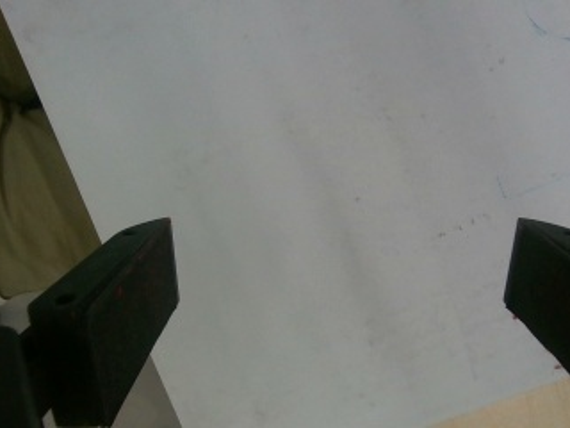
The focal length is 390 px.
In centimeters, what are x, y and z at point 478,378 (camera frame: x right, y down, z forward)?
(12.2, 10.4, 23.7)

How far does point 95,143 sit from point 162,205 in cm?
6.0

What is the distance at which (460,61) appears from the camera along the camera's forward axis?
0.744 ft

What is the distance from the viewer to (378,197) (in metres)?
0.237

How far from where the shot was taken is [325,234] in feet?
0.794

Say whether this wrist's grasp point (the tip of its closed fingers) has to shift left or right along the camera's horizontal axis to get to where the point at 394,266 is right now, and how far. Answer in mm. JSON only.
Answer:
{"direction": "right", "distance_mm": 54}

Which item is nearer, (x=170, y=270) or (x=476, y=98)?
(x=170, y=270)

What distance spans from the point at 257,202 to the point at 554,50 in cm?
20.1

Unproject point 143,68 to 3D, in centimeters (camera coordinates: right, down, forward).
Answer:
(-8.9, -9.2, 24.8)

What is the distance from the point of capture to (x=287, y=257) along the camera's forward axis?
245 millimetres

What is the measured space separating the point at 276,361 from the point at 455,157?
170 millimetres

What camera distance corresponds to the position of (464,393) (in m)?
0.239

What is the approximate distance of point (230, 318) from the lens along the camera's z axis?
0.252 m

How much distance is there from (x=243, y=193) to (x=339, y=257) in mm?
73

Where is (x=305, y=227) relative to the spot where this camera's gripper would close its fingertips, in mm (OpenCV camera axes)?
(-1, 2, 131)

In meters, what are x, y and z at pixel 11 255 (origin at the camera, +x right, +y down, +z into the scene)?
(-0.269, 0.041, 0.393)

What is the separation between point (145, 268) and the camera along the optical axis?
82mm

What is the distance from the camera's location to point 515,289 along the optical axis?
0.092 meters

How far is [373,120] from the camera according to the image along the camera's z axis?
9.23 inches

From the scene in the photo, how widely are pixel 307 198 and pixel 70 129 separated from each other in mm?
160

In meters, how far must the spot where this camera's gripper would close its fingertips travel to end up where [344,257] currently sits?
0.133

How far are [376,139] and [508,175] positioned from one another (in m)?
0.083

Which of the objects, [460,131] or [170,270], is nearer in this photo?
[170,270]

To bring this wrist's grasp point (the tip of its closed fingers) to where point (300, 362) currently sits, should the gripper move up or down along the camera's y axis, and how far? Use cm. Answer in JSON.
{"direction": "down", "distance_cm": 8.9}
